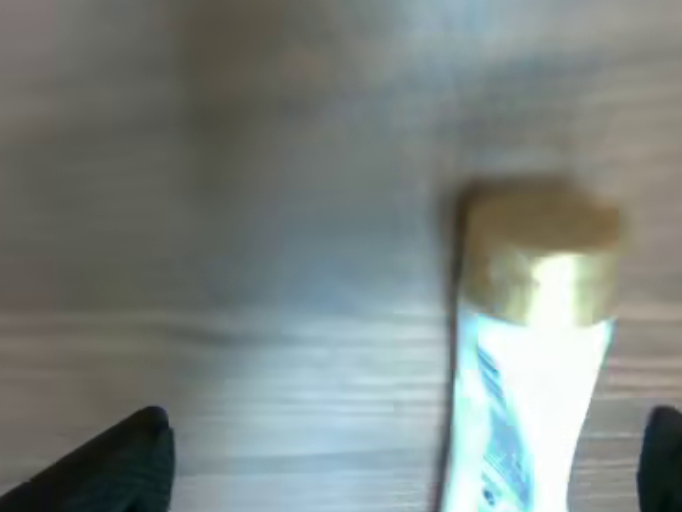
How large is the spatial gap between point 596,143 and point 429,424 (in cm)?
13.1

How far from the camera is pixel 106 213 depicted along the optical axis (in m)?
0.198

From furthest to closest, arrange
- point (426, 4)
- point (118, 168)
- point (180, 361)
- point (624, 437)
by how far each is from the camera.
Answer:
point (624, 437) > point (180, 361) > point (118, 168) > point (426, 4)

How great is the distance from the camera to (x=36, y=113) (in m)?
0.183

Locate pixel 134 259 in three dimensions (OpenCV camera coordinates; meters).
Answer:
(-0.071, 0.001, 0.205)

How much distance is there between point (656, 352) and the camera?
225mm

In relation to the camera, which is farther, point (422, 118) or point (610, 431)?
point (610, 431)

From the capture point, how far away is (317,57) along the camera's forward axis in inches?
6.89

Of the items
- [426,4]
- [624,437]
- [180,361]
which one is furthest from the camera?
[624,437]

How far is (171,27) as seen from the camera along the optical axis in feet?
0.563

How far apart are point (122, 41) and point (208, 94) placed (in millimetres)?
28

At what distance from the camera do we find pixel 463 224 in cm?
20.0

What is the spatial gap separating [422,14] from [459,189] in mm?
58

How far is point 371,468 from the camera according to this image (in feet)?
0.820

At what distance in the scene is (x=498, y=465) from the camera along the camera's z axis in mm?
197

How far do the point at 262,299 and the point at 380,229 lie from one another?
1.99 inches

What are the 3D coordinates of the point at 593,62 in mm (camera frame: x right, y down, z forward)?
(81, -62, 175)

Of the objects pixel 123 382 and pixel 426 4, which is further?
pixel 123 382

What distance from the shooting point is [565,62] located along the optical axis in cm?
17.5

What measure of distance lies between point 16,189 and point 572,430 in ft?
0.639

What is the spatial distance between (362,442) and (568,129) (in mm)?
150

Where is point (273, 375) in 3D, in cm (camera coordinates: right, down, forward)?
(-2.6, 4.6, 22.7)

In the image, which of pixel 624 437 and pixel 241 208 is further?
pixel 624 437
